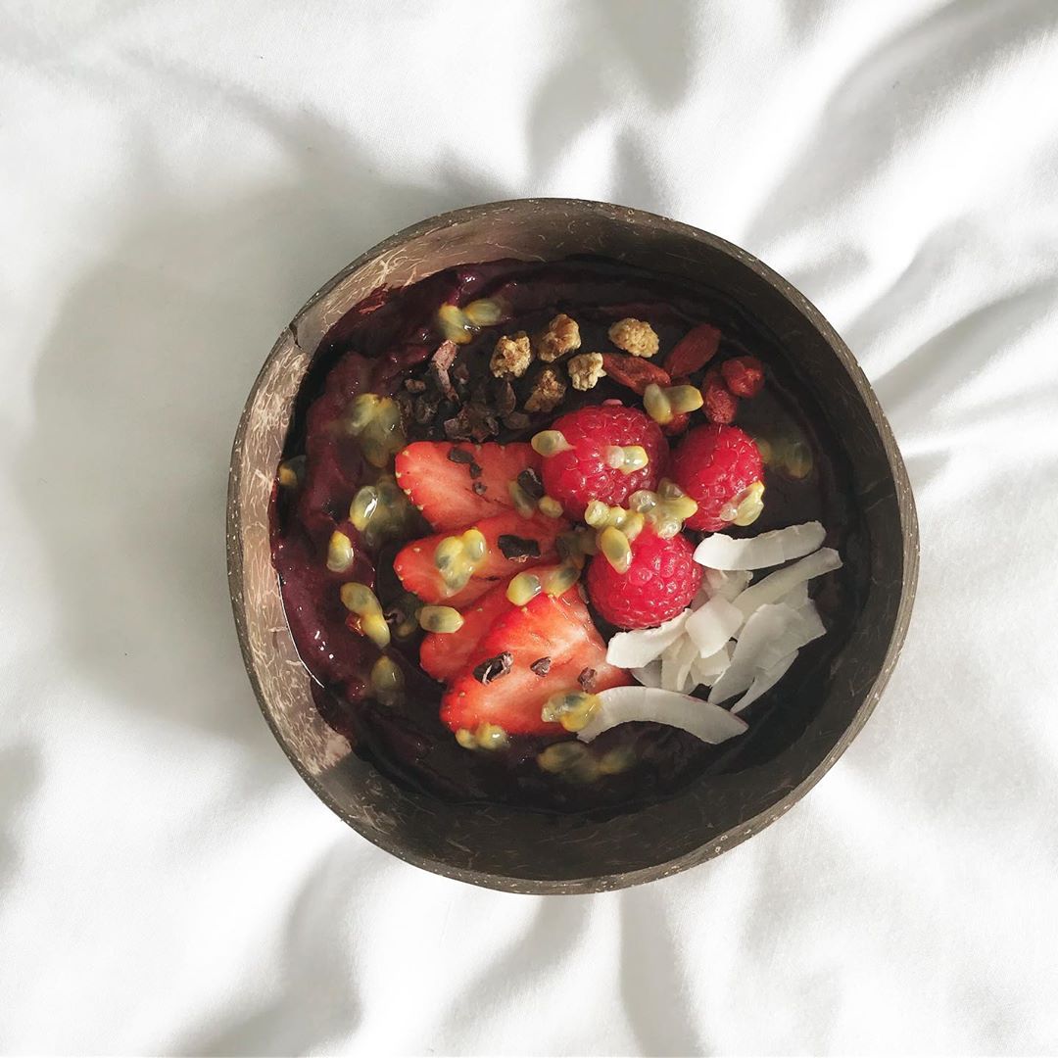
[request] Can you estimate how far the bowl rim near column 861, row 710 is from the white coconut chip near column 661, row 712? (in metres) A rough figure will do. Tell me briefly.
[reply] Just about 0.04m.
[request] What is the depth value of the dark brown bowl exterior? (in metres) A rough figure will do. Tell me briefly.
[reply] That's 0.32m.
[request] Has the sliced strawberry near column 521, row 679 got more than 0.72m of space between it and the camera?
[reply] No.
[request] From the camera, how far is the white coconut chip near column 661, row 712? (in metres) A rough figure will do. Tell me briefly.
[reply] Estimated at 0.32m.
